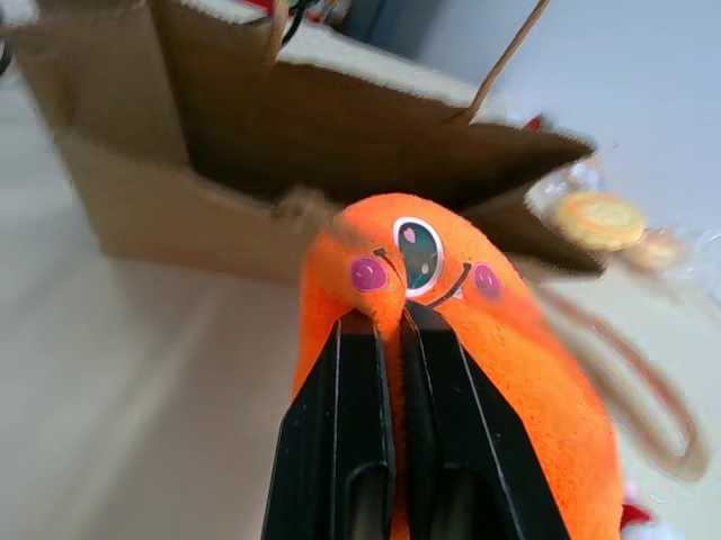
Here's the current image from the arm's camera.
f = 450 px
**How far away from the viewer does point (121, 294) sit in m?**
Around 0.225 m

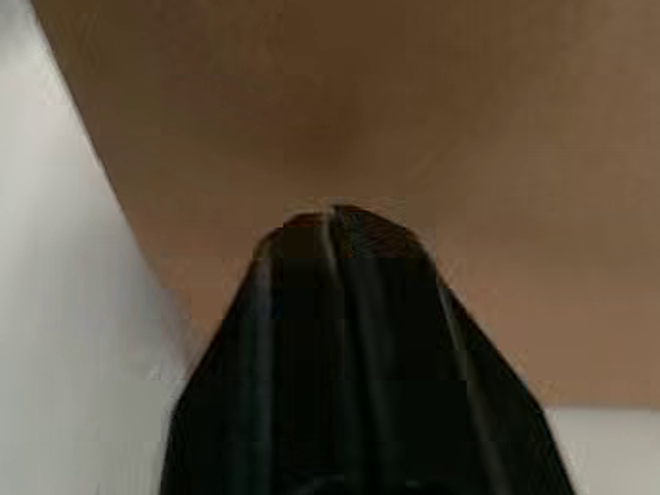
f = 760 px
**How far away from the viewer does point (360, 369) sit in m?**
Around 0.068 m

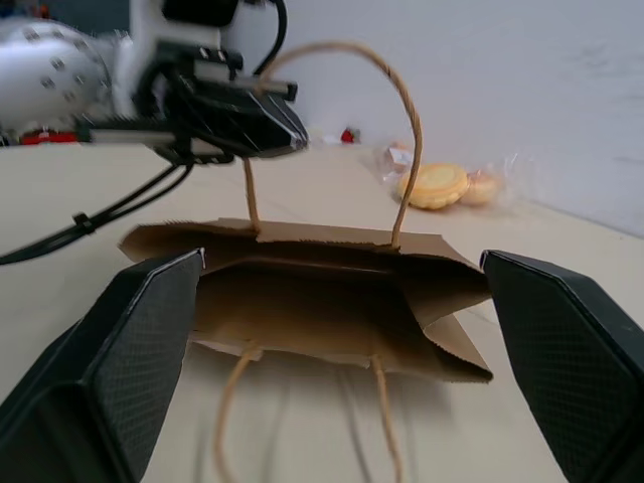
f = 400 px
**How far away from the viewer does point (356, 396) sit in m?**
Around 0.237 m

